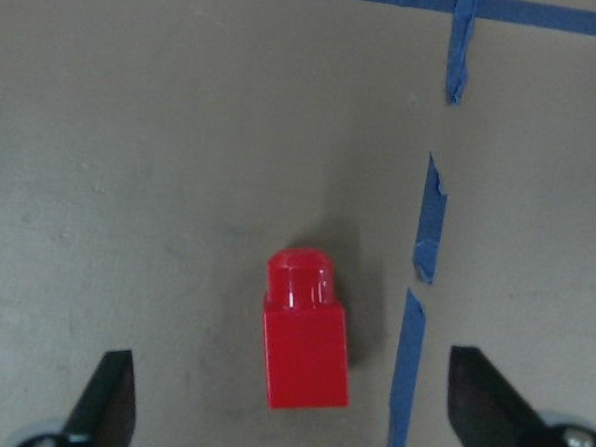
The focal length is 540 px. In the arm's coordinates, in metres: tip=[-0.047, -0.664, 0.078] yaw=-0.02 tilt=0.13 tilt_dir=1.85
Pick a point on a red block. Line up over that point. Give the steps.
Red block: pixel (304, 344)
Where the gripper would land: (285, 322)
Error right in the image ≈ 0.007 m
Error up in the image ≈ -0.008 m
Image right, in the arm's axes = (cos(yaw), sin(yaw)) = (cos(-0.02), sin(-0.02)) = (1.000, -0.020)
Image up, in the arm's axes = (-sin(yaw), cos(yaw)) = (0.020, 1.000)
Move = error right × image right + error up × image up = 0.007 × (1.000, -0.020) + (-0.008) × (0.020, 1.000) = (0.007, -0.008) m
Goal = tip + move = (-0.047, -0.664) + (0.007, -0.008) = (-0.040, -0.672) m
Length of the move = √(0.007² + (-0.008)²) = 0.011 m
Already lined up (within 0.02 m)? 0.011 < 0.02, so yes
